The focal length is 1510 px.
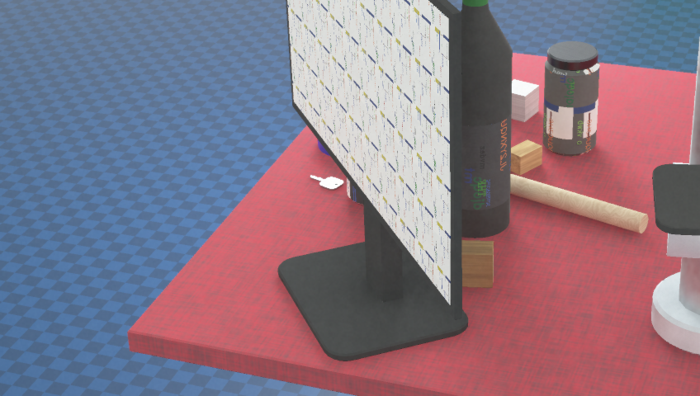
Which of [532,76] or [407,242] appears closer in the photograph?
[407,242]

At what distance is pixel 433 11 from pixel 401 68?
0.412ft

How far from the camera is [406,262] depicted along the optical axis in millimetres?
1801

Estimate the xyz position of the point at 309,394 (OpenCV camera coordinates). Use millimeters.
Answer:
(-69, 340, 2601)

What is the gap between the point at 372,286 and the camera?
1755 mm

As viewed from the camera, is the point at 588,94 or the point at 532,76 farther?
the point at 532,76

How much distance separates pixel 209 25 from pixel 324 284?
2378mm

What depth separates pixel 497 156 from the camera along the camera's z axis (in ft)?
5.957

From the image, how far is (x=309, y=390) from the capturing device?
8.568 ft

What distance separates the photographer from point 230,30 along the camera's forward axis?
4.015 metres

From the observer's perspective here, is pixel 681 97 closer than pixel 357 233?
No

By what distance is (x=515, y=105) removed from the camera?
2133 millimetres

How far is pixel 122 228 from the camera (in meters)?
3.122

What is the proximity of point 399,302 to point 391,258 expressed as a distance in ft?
0.187

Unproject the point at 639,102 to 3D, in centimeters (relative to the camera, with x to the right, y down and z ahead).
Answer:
(41.8, -13.8, 217.6)

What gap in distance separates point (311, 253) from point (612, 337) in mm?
383

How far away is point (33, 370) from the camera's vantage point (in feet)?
8.839

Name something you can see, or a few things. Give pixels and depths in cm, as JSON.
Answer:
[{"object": "block", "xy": [524, 100], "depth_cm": 212.0}]
